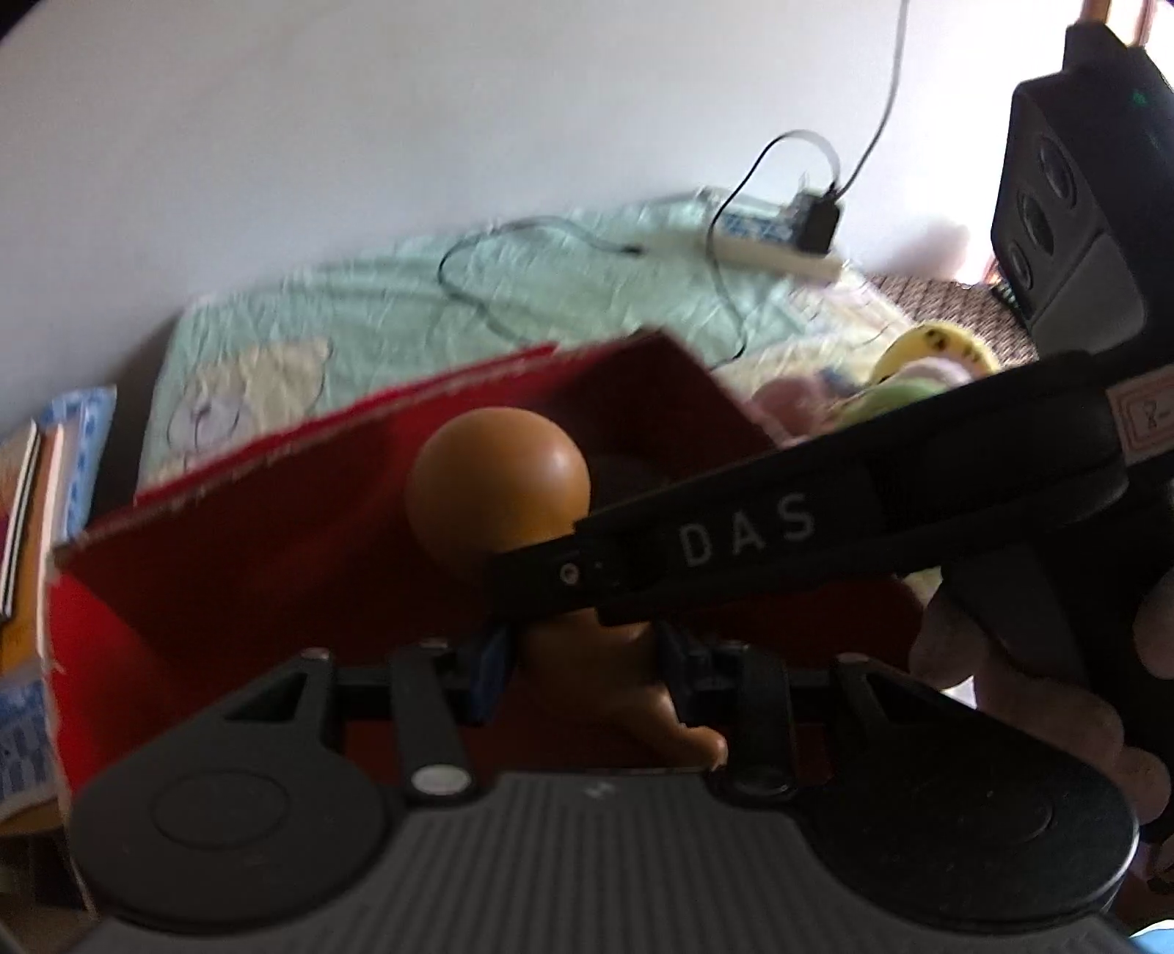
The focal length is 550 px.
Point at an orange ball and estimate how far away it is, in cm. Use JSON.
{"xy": [499, 481], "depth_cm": 14.0}
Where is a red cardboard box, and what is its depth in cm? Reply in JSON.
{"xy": [275, 551], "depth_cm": 20.7}
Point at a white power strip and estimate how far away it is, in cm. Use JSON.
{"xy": [748, 240], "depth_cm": 54.0}
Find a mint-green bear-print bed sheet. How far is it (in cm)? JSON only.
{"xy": [266, 359], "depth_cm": 39.7}
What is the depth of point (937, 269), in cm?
103.9
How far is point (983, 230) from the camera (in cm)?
100.8
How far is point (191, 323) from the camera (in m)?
0.42
